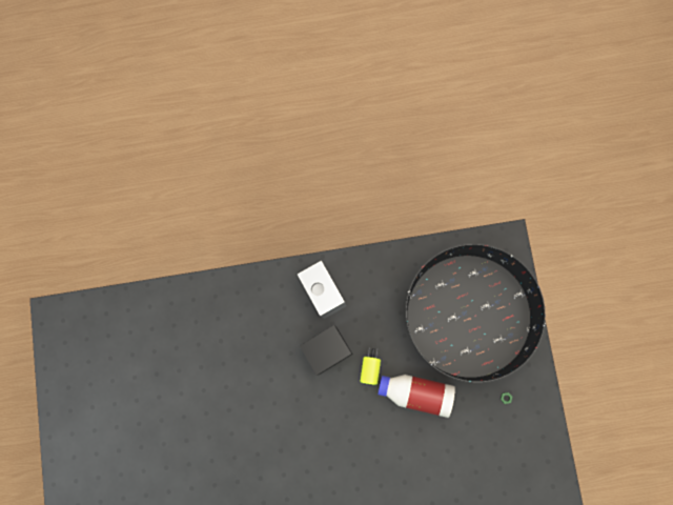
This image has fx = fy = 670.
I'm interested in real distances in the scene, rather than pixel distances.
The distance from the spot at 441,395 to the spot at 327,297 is 23 centimetres.
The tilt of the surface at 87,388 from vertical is 90 degrees.
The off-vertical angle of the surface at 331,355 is 90 degrees.
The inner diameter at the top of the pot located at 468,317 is 20 centimetres.
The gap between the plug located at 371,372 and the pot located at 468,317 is 6 centimetres.
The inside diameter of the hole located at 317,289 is 2 centimetres.
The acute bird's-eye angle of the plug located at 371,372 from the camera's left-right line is 81 degrees.
